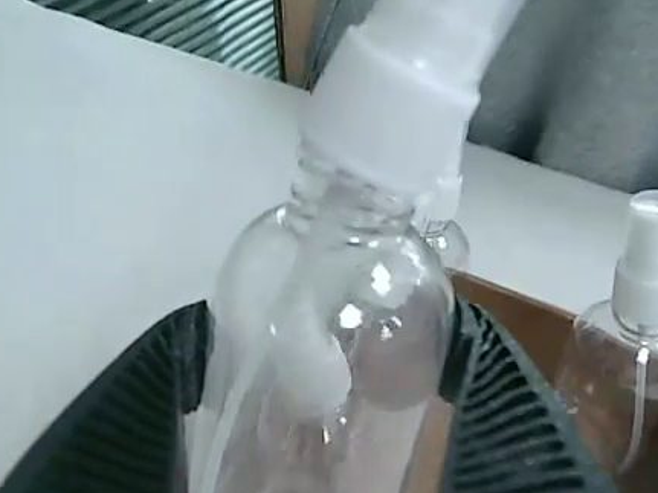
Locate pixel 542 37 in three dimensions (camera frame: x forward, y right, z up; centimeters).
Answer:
(40.5, 12.7, 12.5)

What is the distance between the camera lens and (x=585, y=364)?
0.258 m

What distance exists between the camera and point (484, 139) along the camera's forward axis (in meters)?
0.483

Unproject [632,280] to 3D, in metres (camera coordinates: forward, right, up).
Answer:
(0.219, 0.096, -0.011)

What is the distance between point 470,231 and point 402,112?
1.127 ft

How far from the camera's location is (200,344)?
11.7 cm

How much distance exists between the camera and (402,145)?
0.286ft

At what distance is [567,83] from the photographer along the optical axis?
0.412 metres

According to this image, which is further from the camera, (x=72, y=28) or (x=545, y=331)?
(x=72, y=28)

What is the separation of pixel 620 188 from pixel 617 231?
0.131ft

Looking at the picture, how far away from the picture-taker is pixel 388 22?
0.085m

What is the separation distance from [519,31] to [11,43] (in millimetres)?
435

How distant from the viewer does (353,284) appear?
3.81 inches

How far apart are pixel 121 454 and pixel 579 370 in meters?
0.211

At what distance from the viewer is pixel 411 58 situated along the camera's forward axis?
8.3 centimetres

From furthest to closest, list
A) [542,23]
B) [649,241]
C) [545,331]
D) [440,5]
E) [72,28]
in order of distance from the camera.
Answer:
[72,28] > [542,23] > [545,331] > [649,241] > [440,5]

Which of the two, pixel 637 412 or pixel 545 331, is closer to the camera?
pixel 637 412
